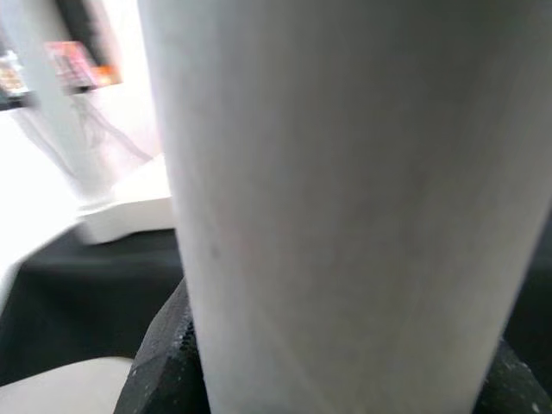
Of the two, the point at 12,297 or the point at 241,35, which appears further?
the point at 12,297

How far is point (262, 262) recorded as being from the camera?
0.050m

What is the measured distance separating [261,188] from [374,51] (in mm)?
21

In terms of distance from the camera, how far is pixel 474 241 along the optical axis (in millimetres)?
47

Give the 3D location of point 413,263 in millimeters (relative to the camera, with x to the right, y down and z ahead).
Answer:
(18, 8, 47)

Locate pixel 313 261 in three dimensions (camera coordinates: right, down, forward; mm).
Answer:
(5, 8, 47)

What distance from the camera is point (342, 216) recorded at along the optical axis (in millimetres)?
44

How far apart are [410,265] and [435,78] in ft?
0.077

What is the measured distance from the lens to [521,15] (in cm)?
3.7

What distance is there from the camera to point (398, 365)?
54 mm

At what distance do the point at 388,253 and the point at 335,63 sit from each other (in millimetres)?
25

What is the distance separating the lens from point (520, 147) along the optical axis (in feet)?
0.144

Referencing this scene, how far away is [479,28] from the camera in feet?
0.121

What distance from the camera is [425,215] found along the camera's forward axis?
0.145ft

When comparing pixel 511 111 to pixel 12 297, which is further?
pixel 12 297

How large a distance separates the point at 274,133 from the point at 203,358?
1.67 inches

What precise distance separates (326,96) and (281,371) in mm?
43

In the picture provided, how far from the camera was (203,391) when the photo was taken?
0.062 metres

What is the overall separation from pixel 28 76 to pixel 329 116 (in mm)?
383

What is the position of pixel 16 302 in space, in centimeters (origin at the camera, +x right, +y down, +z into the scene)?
(-27.2, 10.4, 35.8)
